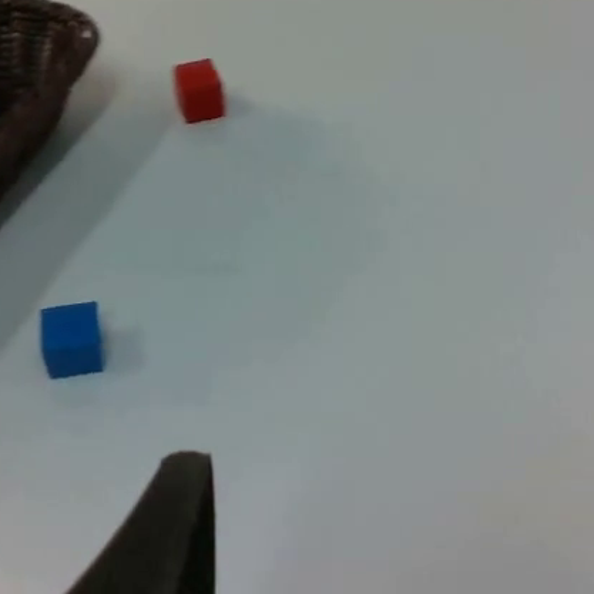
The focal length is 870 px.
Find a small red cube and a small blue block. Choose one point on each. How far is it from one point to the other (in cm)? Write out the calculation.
Small red cube: pixel (200, 94), depth ~ 58.2 cm
Small blue block: pixel (70, 326), depth ~ 44.5 cm
Difference in the image plane ~ 15.9 cm
Depth difference = 58.2 - 44.5 = 13.7 cm
Distance = sqrt(difference in the image plane**2 + depth difference**2) = sqrt(15.9**2 + 13.7**2) = 21.0 cm
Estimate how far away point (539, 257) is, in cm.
51.5
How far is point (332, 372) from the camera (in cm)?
46.0
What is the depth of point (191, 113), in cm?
59.1
